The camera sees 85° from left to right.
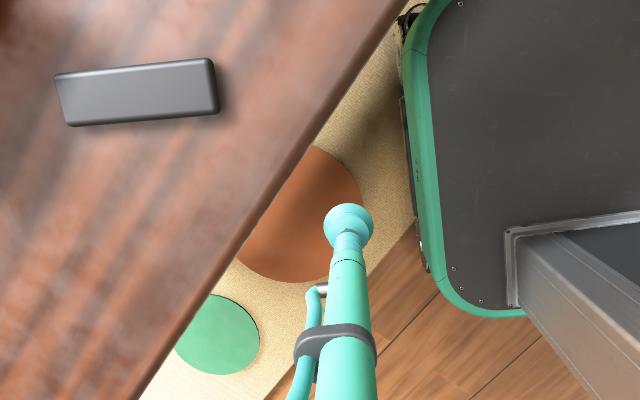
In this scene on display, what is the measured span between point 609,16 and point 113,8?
577 mm

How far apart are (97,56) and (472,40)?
0.448 metres

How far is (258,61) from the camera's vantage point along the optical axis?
0.280 m

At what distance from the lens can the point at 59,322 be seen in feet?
1.238

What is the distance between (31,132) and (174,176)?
0.449 ft

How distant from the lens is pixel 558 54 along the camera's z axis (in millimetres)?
472

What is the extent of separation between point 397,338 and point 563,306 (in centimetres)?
57.0

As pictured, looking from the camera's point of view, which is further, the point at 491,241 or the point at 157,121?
the point at 491,241

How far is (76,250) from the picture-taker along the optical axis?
0.349m

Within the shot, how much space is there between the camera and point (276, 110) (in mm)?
290

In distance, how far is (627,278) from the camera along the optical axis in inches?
15.36

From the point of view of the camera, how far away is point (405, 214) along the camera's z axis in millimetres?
813

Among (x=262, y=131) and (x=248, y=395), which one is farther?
(x=248, y=395)

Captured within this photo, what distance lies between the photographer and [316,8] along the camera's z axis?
26.5 cm

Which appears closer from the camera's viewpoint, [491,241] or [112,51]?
[112,51]

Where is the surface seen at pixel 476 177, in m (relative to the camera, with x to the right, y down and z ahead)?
(0.238, -0.034, 0.530)

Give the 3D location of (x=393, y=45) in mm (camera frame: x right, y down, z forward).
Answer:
(151, -317, 714)

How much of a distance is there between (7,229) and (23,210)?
31 mm

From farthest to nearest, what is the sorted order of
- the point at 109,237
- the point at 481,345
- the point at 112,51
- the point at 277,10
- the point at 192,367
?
1. the point at 192,367
2. the point at 481,345
3. the point at 109,237
4. the point at 112,51
5. the point at 277,10

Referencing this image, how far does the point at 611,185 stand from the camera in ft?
1.686

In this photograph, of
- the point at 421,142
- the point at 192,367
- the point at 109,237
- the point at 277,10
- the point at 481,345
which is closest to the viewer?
the point at 277,10

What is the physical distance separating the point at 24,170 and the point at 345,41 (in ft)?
1.047

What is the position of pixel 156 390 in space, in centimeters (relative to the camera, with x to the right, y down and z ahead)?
(-49.0, 57.1, 104.5)
